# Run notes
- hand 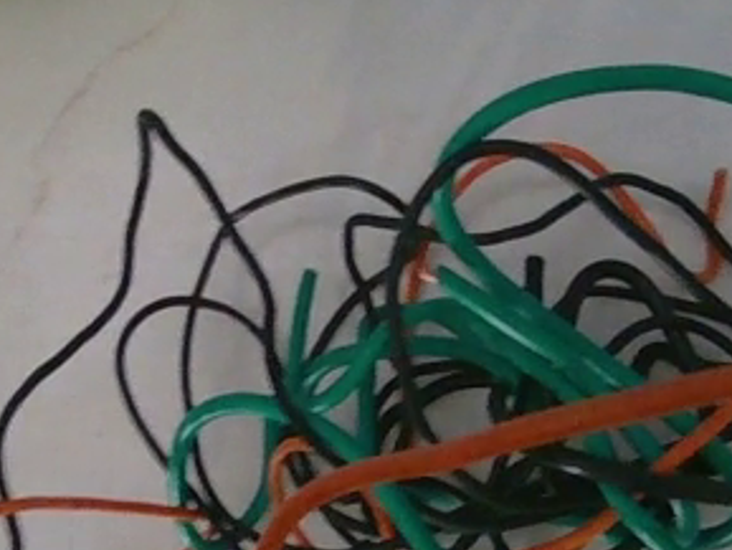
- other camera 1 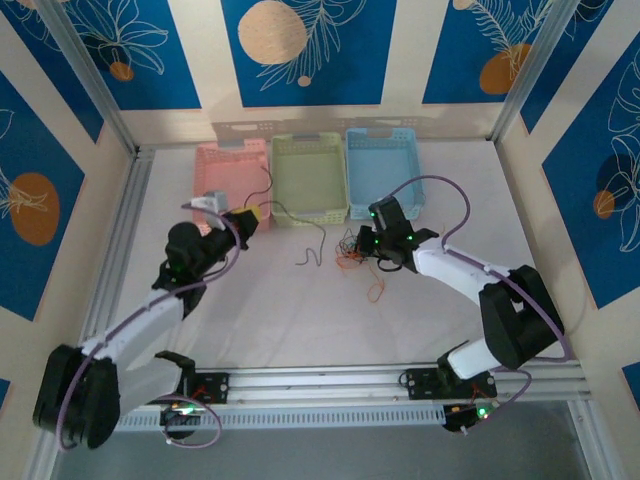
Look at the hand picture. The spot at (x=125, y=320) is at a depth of 19 centimetres.
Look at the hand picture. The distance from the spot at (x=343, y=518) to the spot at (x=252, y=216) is 6 centimetres.
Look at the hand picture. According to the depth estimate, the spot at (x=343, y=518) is 16 centimetres from the camera.
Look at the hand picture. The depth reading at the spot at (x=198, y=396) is 18 centimetres.
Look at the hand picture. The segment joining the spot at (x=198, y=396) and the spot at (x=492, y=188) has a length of 6 centimetres.
